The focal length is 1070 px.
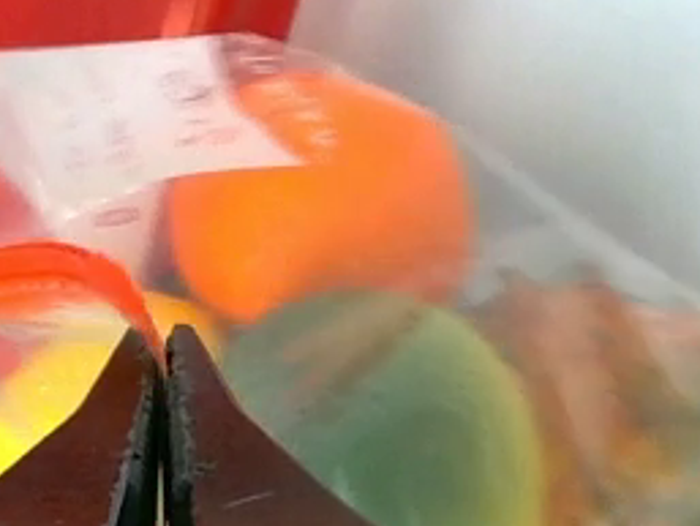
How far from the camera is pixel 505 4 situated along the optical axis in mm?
415

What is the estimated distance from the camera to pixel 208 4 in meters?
0.37

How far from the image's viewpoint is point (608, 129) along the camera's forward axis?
39.2 centimetres

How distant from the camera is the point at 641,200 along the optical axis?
38.3 centimetres

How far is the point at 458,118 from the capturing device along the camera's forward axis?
1.355 ft

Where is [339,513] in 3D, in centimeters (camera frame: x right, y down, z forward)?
(-0.1, 2.2, 9.4)

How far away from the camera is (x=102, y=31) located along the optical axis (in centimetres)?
48.4

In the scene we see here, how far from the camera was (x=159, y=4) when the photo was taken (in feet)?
1.56

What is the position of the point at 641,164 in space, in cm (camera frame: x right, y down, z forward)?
(9.8, -3.4, 38.5)

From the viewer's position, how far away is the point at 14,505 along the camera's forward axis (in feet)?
0.30

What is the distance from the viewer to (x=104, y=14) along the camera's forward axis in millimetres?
485
